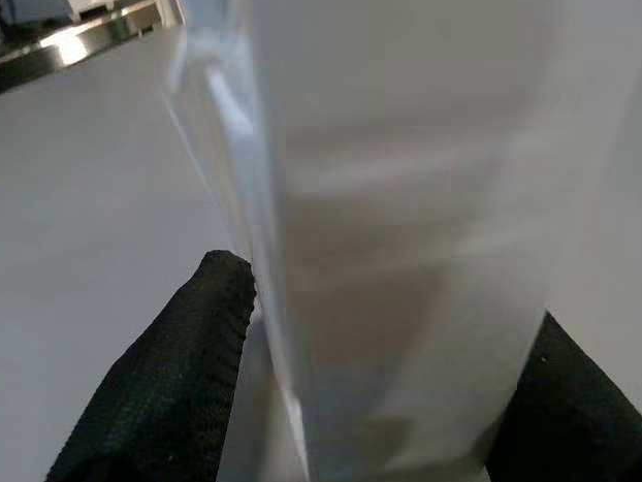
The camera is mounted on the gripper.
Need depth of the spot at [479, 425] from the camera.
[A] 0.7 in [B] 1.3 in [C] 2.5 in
[C]
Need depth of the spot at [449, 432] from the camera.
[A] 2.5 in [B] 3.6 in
[A]
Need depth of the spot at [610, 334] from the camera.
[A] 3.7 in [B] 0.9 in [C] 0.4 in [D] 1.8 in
[A]
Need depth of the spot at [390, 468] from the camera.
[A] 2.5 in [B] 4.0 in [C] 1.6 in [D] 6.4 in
[A]
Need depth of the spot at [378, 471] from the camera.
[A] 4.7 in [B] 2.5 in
[B]
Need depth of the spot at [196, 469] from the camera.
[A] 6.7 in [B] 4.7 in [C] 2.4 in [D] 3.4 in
[C]
